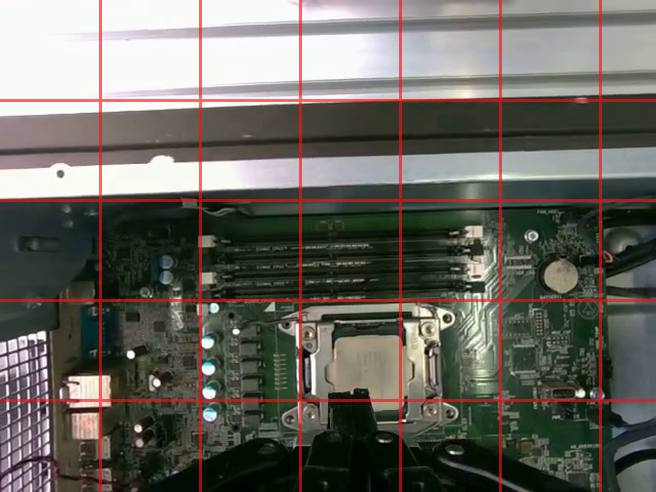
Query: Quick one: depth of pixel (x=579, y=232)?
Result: 23.9 centimetres.
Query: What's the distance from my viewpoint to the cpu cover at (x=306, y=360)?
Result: 23.4 centimetres.
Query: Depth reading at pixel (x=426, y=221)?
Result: 23.7 centimetres.
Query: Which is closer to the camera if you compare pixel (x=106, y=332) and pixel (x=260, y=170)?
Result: Pixel (x=260, y=170).
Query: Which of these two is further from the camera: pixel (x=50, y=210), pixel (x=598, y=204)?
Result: Pixel (x=598, y=204).
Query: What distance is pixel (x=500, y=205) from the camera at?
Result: 23.4 centimetres.
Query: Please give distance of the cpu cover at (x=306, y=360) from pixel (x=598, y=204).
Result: 18.9 centimetres.
